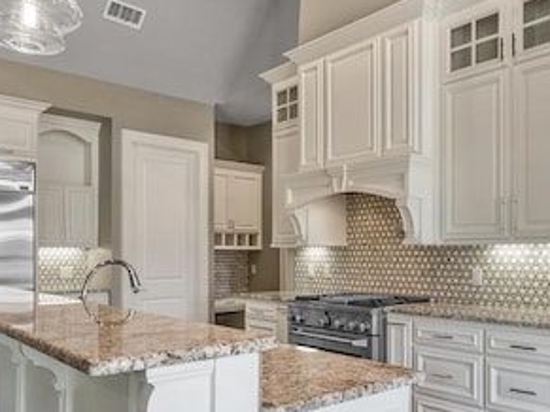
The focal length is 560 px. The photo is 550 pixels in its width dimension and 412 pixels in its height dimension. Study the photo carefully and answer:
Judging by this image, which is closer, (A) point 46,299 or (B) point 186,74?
(A) point 46,299

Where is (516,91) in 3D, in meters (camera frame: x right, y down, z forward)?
(1.38, -0.64, 3.20)

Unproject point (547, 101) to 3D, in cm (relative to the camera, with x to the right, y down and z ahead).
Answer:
(149, -57, 305)

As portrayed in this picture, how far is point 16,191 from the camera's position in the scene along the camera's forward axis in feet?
16.3

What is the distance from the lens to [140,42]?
543 cm

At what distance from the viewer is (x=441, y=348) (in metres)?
3.19

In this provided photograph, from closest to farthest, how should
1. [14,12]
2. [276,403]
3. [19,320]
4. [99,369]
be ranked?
[99,369]
[276,403]
[19,320]
[14,12]

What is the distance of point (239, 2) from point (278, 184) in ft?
6.10

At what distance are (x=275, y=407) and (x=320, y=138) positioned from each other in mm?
3110

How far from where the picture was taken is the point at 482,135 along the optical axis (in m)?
3.37

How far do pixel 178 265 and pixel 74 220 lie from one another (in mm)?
1106

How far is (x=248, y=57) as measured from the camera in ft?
19.6

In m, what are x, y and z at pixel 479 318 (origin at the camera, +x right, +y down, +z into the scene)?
(1.13, 0.62, 3.00)

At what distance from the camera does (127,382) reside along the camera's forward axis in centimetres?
158

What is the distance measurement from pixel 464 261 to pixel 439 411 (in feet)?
3.54

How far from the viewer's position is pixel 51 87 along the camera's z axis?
17.5 ft

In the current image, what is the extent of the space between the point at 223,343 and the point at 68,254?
4.94 meters

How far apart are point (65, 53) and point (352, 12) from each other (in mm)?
2669

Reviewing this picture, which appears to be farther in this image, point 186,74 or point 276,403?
point 186,74

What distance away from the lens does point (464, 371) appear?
307 cm

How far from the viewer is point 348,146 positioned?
4029 mm

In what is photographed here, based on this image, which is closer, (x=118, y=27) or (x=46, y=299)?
(x=46, y=299)

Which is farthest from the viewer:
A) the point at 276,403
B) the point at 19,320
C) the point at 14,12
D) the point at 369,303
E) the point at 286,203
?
the point at 286,203
